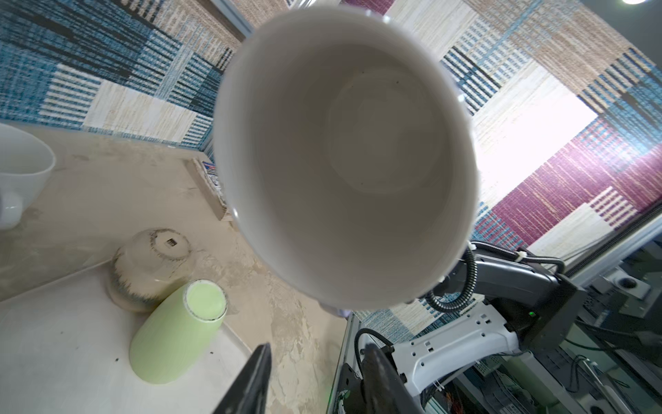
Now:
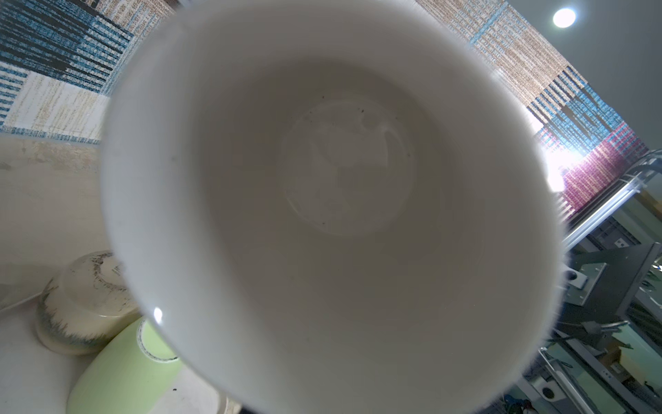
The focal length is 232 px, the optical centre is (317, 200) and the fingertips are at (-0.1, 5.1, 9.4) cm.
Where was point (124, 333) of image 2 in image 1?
[173, 296]
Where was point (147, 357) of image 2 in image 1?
[191, 316]
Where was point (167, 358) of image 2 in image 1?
[209, 318]
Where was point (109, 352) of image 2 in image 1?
[160, 312]
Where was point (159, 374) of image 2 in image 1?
[200, 332]
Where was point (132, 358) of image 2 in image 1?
[179, 316]
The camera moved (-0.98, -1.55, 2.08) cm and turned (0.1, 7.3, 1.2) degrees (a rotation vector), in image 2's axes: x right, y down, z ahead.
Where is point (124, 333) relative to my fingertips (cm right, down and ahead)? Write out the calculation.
In image 1: (173, 296)
Lens distortion: small
Without the rotation = (173, 296) rotated by (-0.1, -7.3, -1.2) degrees = (130, 309)
Shift in y = 309 - 333 = -24 px
Pixels from centre = 309 - 200 = 109 px
Depth = (focal length * move down - pixels from centre * move ahead) / shift = (232 * (-1.55) - 109 * 2.08) / (-24) = (-359.6 - 226.72) / (-24) = -586.32 / (-24) = 24.4 cm
Right of the camera ~ -20.3 cm
Down from the camera ~ 13.2 cm
From the fingertips = (right, down, depth) - fingertips = (-20.3, 13.2, 24.4) - (-0.1, 5.1, 9.4) = (-20.2, 8.1, 15.0) cm
Is that point where the fingertips would close? no
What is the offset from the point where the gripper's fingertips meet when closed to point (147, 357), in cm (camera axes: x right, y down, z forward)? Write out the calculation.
In image 1: (191, 316)
Lens distortion: small
Without the rotation = (191, 316) rotated by (-0.1, -7.3, -1.2) degrees = (152, 329)
Shift in y = 329 - 357 = -28 px
Pixels from centre = 329 - 200 = 129 px
Depth = (focal length * move down - pixels from centre * move ahead) / shift = (232 * (-1.55) - 129 * 2.08) / (-28) = (-359.6 - 268.32) / (-28) = -627.92 / (-28) = 22.4 cm
Right of the camera ~ -16.5 cm
Down from the camera ~ 14.3 cm
From the fingertips = (right, down, depth) - fingertips = (-16.5, 14.3, 22.4) - (-0.1, 5.1, 9.4) = (-16.4, 9.2, 13.0) cm
Is that point where the fingertips would close? no
